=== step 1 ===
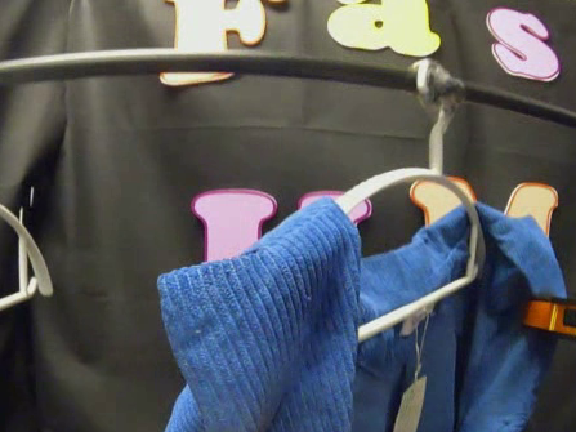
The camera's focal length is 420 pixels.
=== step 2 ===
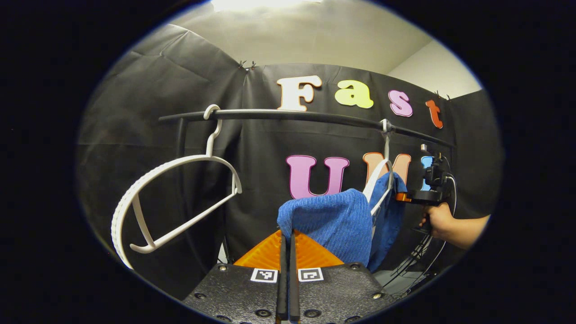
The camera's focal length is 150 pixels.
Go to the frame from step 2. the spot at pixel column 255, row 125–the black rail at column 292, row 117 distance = 63.5 cm
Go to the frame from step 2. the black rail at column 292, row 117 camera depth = 21.3 cm
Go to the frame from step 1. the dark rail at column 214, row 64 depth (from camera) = 22.8 cm
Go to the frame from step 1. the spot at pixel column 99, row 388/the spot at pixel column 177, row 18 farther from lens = The spot at pixel column 177, row 18
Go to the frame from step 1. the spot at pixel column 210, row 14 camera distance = 81.6 cm
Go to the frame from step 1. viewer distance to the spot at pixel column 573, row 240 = 69.9 cm
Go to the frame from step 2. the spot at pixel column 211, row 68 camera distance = 55.4 cm
